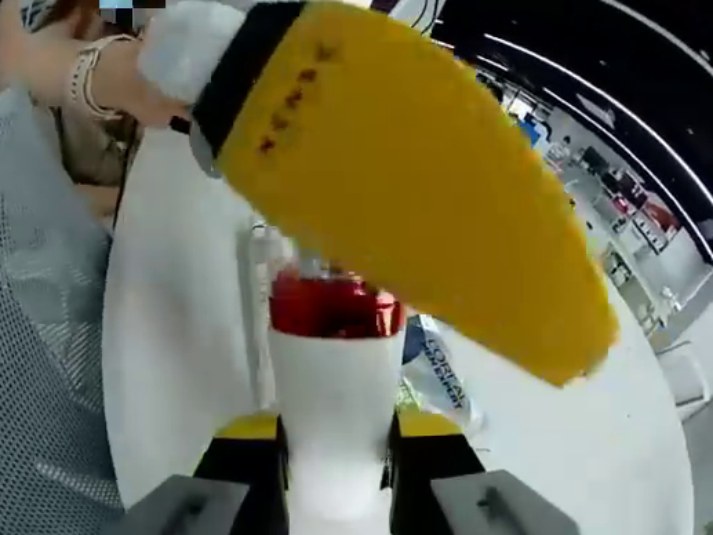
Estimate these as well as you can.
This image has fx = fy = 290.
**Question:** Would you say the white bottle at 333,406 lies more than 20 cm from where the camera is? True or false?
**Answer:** false

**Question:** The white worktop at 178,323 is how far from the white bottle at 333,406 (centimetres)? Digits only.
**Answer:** 14.9

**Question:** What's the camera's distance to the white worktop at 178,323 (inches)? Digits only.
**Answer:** 6.8

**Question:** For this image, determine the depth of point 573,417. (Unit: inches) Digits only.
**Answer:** 9.2

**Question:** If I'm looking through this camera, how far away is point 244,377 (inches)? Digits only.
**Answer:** 6.5

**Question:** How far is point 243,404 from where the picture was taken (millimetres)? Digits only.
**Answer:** 153

